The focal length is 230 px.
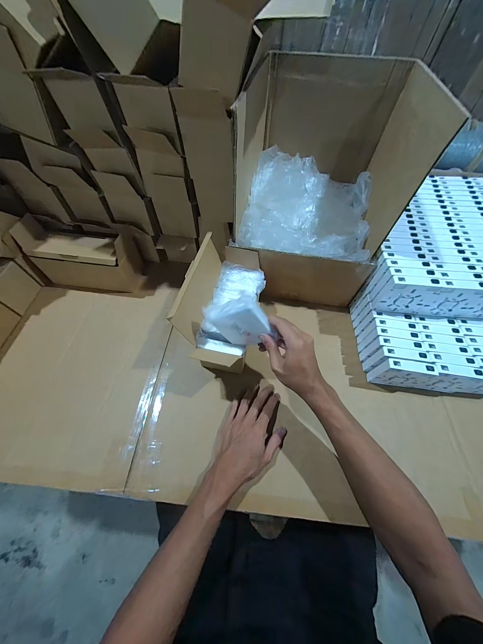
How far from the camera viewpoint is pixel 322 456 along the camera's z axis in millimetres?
411

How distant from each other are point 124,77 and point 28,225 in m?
0.394

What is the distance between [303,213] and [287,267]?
12.8 centimetres

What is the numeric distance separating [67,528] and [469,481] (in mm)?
1271

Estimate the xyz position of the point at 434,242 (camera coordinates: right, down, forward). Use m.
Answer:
(0.392, -0.162, 0.467)

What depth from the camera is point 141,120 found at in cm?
40.1

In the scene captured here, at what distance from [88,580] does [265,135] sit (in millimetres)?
1519

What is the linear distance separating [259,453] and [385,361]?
285 millimetres

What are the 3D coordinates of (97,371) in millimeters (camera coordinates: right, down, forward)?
(-307, 107, 491)

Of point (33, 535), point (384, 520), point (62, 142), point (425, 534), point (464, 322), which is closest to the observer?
point (425, 534)

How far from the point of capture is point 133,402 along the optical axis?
45.6 centimetres

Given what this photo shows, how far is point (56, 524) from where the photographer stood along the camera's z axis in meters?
0.883

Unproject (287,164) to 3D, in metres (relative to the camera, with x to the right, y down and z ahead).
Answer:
(0.106, -0.362, 0.526)

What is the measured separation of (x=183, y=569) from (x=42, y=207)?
75.5 centimetres

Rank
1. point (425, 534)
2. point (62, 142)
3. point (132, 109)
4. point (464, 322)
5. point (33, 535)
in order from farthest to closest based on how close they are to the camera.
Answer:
point (33, 535)
point (464, 322)
point (62, 142)
point (132, 109)
point (425, 534)

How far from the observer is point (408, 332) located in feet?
1.498

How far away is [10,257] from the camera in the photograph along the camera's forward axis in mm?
502

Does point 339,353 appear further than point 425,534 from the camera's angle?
Yes

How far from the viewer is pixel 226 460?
371 mm

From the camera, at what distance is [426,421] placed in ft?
1.484

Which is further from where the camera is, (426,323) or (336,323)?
(336,323)

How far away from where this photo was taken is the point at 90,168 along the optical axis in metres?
0.471

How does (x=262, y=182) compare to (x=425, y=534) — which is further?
(x=262, y=182)
